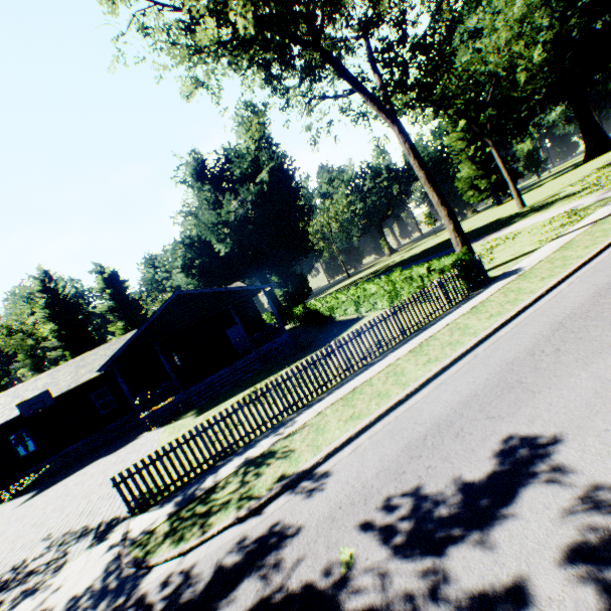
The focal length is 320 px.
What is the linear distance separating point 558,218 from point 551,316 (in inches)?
628

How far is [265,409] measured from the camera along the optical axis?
9966mm

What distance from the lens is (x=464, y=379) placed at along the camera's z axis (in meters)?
7.07

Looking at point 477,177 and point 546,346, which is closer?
point 546,346

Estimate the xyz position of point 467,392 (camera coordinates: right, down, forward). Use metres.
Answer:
(3.33, 1.78, 6.55)

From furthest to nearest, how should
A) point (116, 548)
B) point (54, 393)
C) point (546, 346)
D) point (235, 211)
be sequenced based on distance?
point (235, 211) > point (54, 393) > point (116, 548) > point (546, 346)

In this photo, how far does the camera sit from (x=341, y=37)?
17594 mm

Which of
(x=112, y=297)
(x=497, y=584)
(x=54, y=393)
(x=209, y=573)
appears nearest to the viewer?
(x=497, y=584)

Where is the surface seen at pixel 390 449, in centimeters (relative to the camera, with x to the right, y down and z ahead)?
(159, 271, 601)

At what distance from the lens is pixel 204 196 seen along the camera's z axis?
38259 millimetres

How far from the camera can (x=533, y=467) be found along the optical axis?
13.5 ft

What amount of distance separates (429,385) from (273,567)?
493cm

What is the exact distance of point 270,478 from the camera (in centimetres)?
690

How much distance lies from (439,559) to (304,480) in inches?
129

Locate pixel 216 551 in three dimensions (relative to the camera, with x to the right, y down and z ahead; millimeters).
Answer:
(-1551, 4318, 5619)

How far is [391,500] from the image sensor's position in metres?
4.79

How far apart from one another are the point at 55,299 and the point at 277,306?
115 ft

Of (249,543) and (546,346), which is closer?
(249,543)

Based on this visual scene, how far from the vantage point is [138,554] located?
6.62m

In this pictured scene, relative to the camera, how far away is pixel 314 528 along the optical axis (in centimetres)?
502

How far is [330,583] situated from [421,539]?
1.26 m

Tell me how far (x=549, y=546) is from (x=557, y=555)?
0.11 metres

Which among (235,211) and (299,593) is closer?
(299,593)
